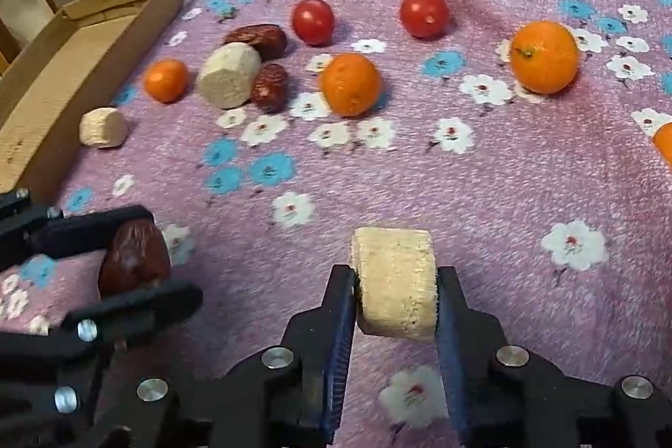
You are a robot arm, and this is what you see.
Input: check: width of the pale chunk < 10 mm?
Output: no
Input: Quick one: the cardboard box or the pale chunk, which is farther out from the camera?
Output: The cardboard box is further away.
